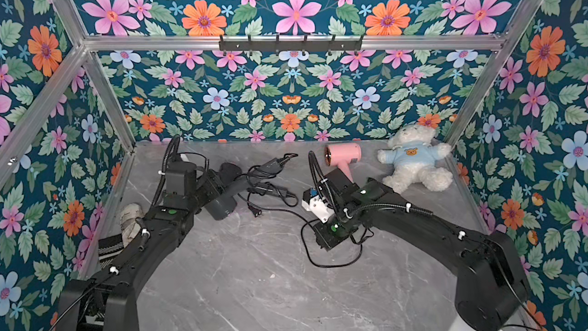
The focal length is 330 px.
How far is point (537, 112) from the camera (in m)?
0.862
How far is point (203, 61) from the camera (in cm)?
101.0
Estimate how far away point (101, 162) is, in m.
1.101
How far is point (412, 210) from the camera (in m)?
0.564
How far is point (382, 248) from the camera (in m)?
0.973
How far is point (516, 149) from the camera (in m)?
0.939
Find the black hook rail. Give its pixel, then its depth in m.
(249, 46), 0.934 m
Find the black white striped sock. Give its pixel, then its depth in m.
(107, 246), 0.962 m
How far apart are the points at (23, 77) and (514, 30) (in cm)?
124.0
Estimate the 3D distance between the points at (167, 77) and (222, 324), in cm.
74.6
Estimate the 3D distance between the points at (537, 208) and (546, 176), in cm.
9.0
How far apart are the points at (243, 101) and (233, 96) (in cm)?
3.6
